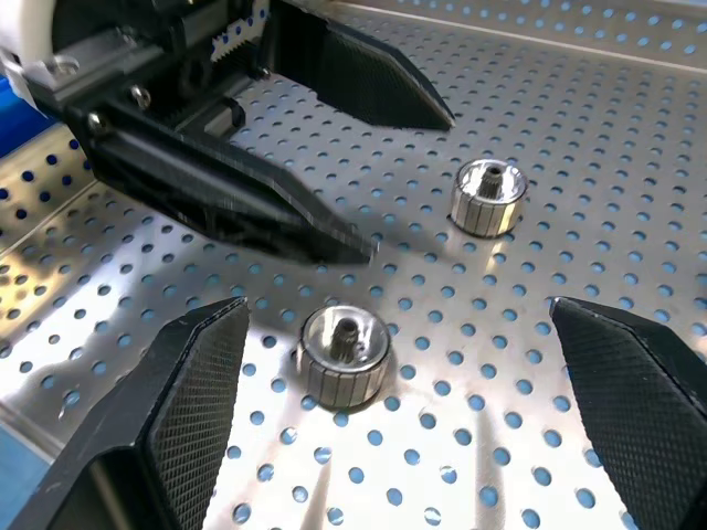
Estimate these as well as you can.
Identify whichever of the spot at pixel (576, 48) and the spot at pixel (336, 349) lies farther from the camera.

spot at pixel (576, 48)

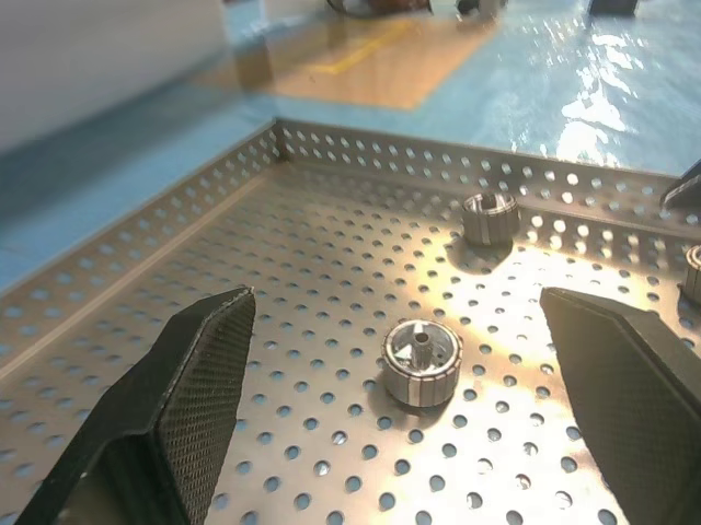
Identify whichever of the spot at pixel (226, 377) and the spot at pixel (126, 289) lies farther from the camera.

spot at pixel (126, 289)

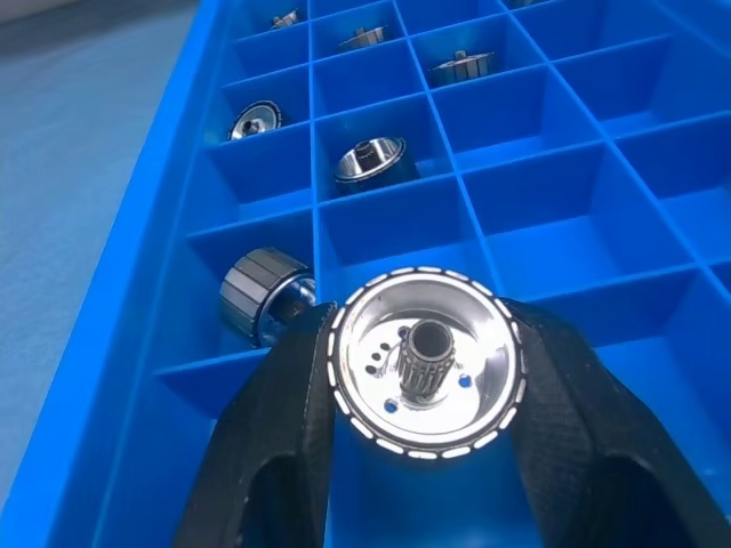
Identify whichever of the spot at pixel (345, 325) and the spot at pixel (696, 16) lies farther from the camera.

spot at pixel (696, 16)

